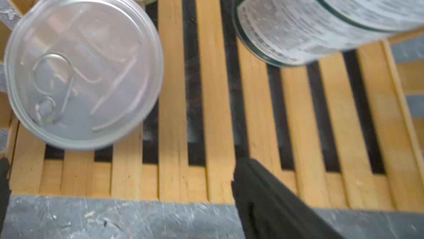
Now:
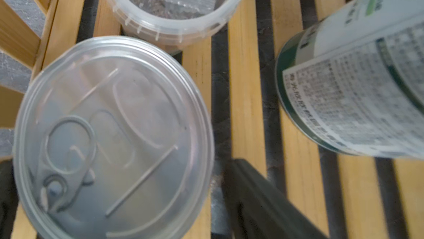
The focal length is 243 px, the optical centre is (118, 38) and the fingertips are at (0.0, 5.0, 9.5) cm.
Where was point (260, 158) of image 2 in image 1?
[223, 81]
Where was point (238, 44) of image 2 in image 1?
out of view
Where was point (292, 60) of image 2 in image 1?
out of view
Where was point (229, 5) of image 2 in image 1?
out of view
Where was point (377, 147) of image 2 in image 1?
[302, 47]
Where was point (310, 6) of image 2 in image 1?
out of view
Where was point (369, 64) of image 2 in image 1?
out of view
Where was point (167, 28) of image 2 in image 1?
out of view
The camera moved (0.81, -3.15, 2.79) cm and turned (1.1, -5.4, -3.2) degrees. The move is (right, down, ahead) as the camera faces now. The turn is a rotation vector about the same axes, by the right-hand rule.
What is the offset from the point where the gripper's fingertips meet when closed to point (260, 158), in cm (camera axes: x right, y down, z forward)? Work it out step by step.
Match in image 1: (223, 81)
Lens distortion: small
With the camera's turn undone = (223, 81) rotated by (-1.1, 5.4, 3.2) degrees = (249, 95)
Parallax in y = 95 − 158 = -63 px
Pixels from centre = 95 − 38 = 57 px
Depth = (focal length × move down − pixels from centre × move ahead) ÷ parallax = (243 × (-3.15) − 57 × 2.79) ÷ (-63) = (-765.45 − 159.03) ÷ (-63) = -924.48 ÷ (-63) = 14.7 cm
Right of the camera ≈ 8.6 cm
Down from the camera ≈ 6.8 cm
From the fingertips = (right, down, depth) − fingertips = (8.6, 6.8, 14.7) − (0.0, 5.0, 9.5) = (8.6, 1.8, 5.2) cm
Is that point where the fingertips would close? no
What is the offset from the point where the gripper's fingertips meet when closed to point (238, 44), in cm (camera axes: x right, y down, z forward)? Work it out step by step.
Match in image 1: out of view, so can't triangulate
Estimated depth ≈ 16.8 cm
Right of the camera = (x − centre x) × depth ÷ focal length = (238 − 118) × 16.8 ÷ 243 = 8.3 cm
Down from the camera = (y − centre y) × depth ÷ focal length = (44 − 38) × 16.8 ÷ 243 = 0.4 cm
From the fingertips = (right, down, depth) − fingertips = (8.3, 0.4, 16.8) − (0.0, 5.0, 9.5) = (8.3, -4.6, 7.3) cm
Is that point where the fingertips would close? no
